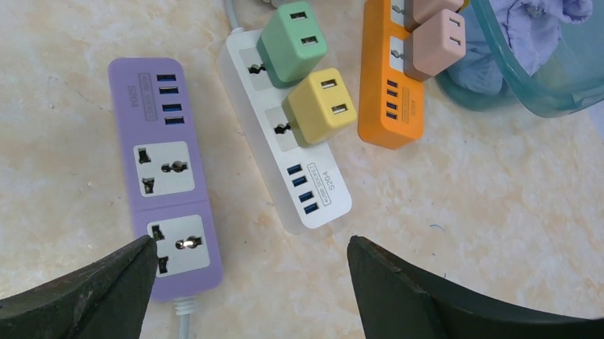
Which side edge of the image does the purple power strip near 152,102 manage to be nearer to than the teal plug, left or right?
Left.
The arm sets a ruler down so it separates the purple power strip near 152,102 from the yellow adapter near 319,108. Which side of the ruler is the yellow adapter on in the image, right or left?
Right.
